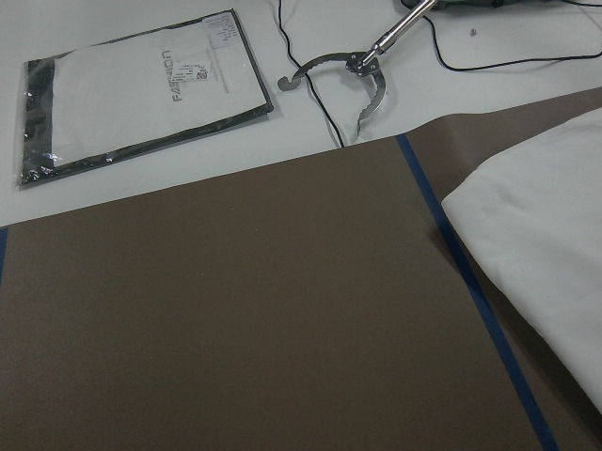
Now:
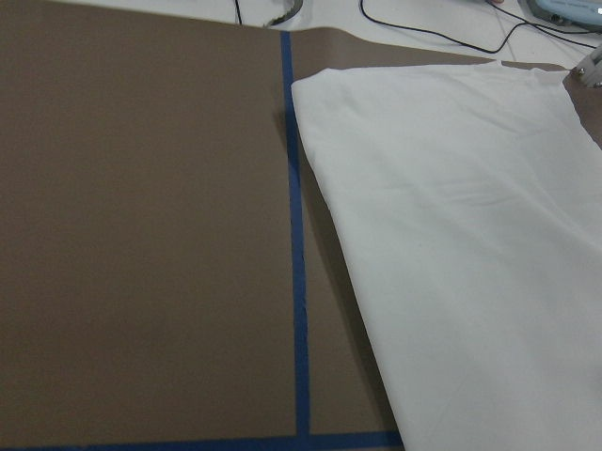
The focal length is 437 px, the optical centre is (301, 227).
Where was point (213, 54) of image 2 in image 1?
[343, 189]
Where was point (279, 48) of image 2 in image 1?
[403, 157]
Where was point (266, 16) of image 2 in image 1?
[353, 107]
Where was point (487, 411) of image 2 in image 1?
out of view
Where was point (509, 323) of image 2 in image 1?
out of view
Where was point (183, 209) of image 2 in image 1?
[385, 380]
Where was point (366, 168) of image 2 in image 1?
[552, 266]
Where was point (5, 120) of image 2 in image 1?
[185, 334]
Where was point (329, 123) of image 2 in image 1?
[497, 231]
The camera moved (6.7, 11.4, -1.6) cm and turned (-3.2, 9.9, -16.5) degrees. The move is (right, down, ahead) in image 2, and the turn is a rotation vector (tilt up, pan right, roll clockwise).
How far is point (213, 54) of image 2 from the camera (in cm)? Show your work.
Match in image 1: (343, 189)
Lens distortion: small
Corrected for the turn = (343, 189) rotated by (3.2, -9.9, 16.5) degrees = (281, 167)
Disparity in y = 167 - 54 = 113 px
Pixels from centre = 167 - 227 = -60 px
Depth = (focal length × move down - pixels from centre × move ahead) / disparity = (437 × 11.4 - (-60) × (-1.6)) / 113 = (4981.8 - 96) / 113 = 4885.8 / 113 = 43.2 cm
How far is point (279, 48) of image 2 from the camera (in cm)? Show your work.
Match in image 1: (403, 157)
Lens distortion: small
Corrected for the turn = (403, 157) rotated by (3.2, -9.9, 16.5) degrees = (346, 155)
Disparity in y = 155 - 48 = 107 px
Pixels from centre = 155 - 227 = -72 px
Depth = (focal length × move down - pixels from centre × move ahead) / disparity = (437 × 11.4 - (-72) × (-1.6)) / 107 = (4981.8 - 115.2) / 107 = 4866.6 / 107 = 45.5 cm
